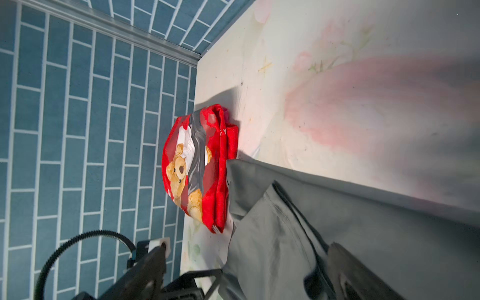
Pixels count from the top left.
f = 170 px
fingertip approach offset of the cloth at [202, 140]: 23.1 centimetres.
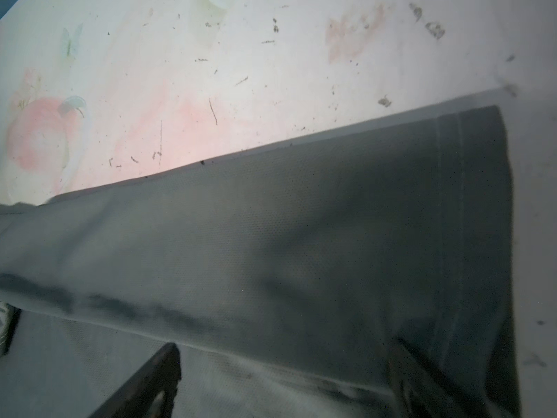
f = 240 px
fingertip approach offset of the grey cloth at [287, 256]: 3.2 centimetres.
